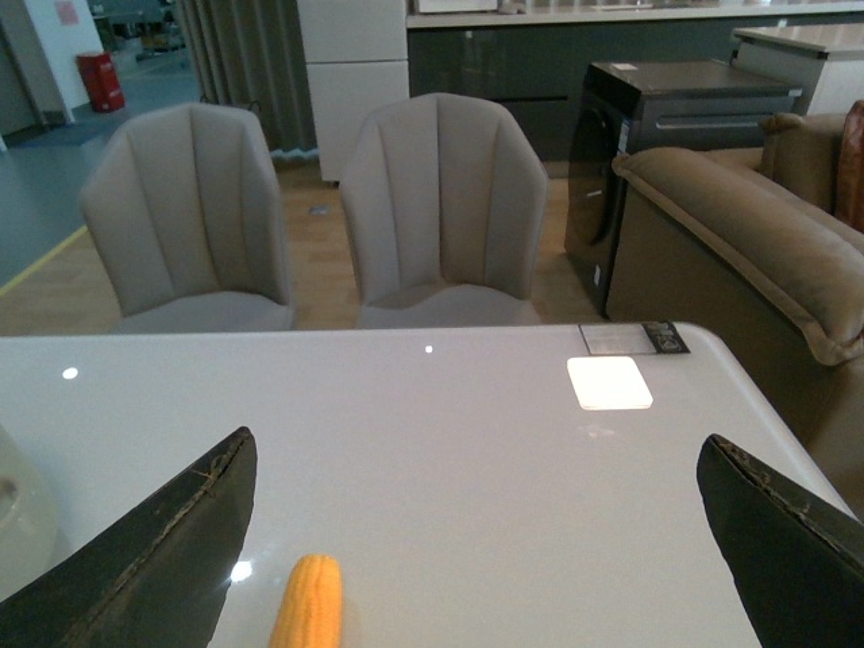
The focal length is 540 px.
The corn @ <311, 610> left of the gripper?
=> yes
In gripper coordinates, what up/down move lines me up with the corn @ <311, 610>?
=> 11.2 inches down
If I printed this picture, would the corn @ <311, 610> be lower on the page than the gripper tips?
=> yes
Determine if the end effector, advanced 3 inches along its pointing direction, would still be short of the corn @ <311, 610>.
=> yes
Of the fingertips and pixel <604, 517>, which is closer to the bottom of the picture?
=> pixel <604, 517>
